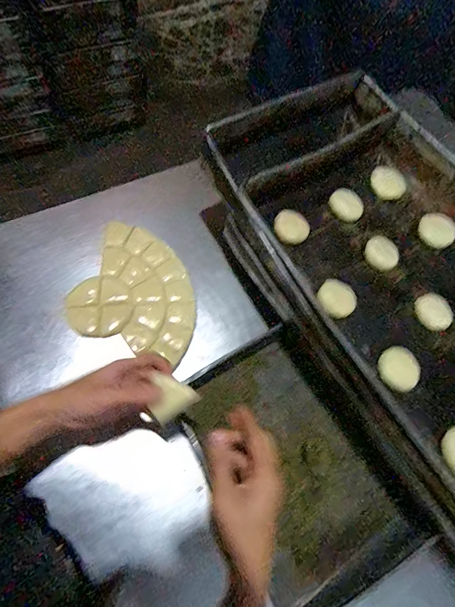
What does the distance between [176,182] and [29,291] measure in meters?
0.331

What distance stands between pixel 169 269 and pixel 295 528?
0.459m

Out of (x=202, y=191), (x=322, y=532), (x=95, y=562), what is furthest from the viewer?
(x=202, y=191)

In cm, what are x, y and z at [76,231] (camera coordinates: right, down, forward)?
(-27.0, -12.9, 63.8)

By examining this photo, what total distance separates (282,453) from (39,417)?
14.37 inches

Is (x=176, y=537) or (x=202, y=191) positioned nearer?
(x=176, y=537)

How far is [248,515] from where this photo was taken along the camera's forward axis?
0.339 metres

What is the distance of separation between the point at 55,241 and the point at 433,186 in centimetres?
66.8

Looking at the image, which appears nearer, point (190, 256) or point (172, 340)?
point (172, 340)

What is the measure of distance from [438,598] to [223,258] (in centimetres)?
61.0

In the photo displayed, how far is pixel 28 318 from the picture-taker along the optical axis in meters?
0.582

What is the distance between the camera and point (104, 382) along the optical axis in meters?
0.420

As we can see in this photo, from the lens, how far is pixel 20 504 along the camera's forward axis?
0.496m

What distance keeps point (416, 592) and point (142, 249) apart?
2.198 feet

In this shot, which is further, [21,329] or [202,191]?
[202,191]

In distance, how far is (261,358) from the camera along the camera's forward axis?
0.620 meters

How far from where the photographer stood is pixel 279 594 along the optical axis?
1.652 ft

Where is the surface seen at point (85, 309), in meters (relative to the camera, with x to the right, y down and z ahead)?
(-0.236, 0.011, 0.594)

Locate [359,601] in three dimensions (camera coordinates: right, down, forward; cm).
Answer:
(18.3, 41.1, 49.4)

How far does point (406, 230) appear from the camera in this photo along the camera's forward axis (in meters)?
0.614

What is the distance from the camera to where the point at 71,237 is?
634 mm

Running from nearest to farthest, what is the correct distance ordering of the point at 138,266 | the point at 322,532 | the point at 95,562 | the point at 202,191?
the point at 95,562 → the point at 322,532 → the point at 138,266 → the point at 202,191

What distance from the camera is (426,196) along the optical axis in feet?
2.042
